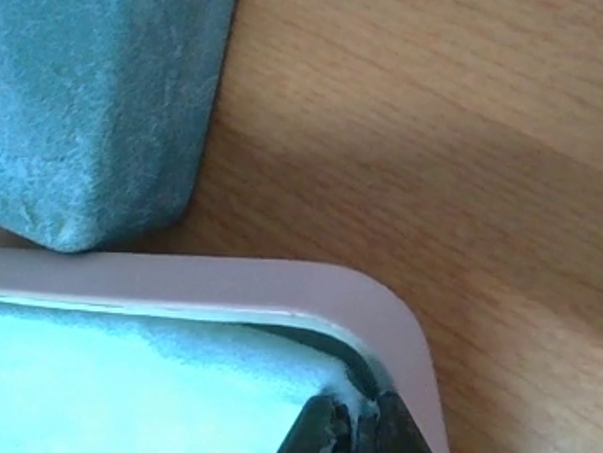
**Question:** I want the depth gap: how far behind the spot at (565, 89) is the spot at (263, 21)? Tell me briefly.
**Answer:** 0.027 m, approximately.

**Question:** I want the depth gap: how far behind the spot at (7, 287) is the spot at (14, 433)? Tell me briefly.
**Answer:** 0.028 m, approximately.

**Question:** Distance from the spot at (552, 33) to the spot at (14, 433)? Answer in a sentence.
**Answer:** I'd say 0.130 m.

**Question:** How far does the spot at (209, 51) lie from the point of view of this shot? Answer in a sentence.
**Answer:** I'd estimate 0.134 m.

